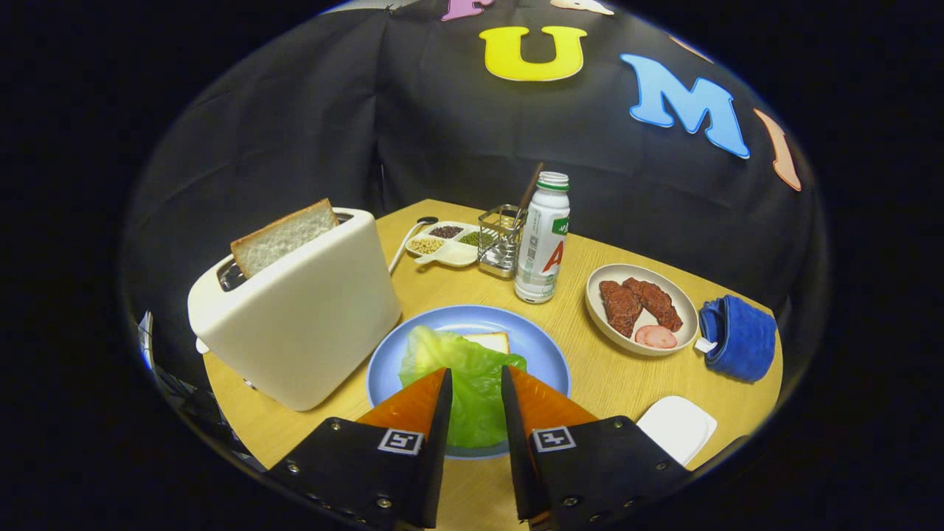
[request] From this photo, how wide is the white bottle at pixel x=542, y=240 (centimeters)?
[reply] 5.7 centimeters
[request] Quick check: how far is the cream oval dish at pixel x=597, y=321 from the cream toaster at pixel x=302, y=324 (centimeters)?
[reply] 33.9 centimeters
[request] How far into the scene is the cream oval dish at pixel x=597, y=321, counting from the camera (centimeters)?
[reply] 29.1 centimeters
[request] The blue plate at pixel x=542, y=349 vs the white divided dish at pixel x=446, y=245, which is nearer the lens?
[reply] the blue plate
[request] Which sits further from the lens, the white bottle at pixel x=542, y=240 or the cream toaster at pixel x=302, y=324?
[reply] the white bottle
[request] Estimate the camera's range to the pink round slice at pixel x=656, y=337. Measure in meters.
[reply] 0.263 meters
